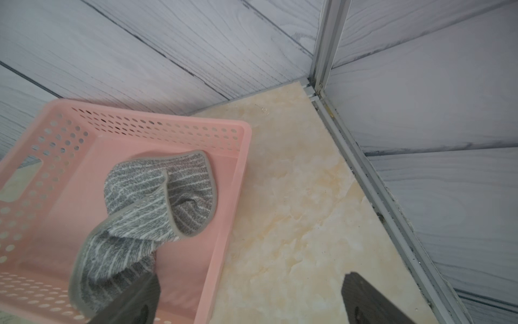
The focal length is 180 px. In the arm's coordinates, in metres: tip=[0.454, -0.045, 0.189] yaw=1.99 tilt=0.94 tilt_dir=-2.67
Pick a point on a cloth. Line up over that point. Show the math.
Cloth: pixel (160, 193)
Spot straight below the gripper: (266, 269)
Offset right in the picture ≈ -0.155 m
Offset up in the picture ≈ 0.092 m
Picture right, in the arm's axes = (cos(yaw), sin(yaw)) = (cos(1.99), sin(1.99)) = (-0.407, 0.913)
Picture up, in the arm's axes = (-sin(yaw), cos(yaw)) = (-0.913, -0.407)
Move = offset right × picture right + offset up × picture up = -0.155 × (-0.407, 0.913) + 0.092 × (-0.913, -0.407) = (-0.021, -0.179) m
New position = tip + move = (0.454, -0.045) + (-0.021, -0.179) = (0.433, -0.224) m
Length of the move = √((-0.021)² + (-0.179)²) = 0.180 m
Lined up to begin with (within 0.02 m)? 0.180 ≥ 0.02, so no
